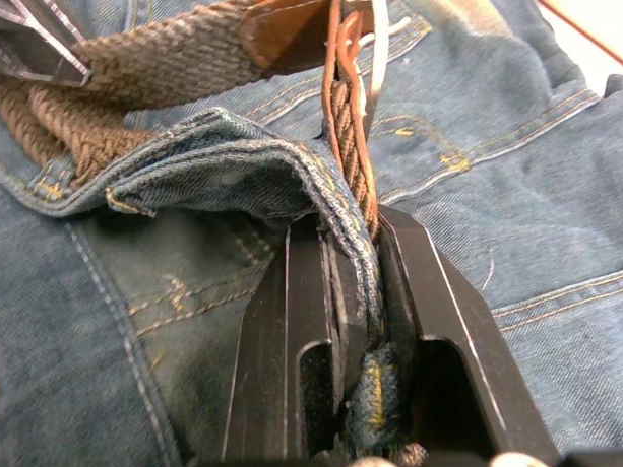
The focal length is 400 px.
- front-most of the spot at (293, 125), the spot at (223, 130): The spot at (223, 130).
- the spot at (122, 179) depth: 0.092 m.
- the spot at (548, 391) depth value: 0.129 m.
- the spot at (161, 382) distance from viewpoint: 0.103 m.
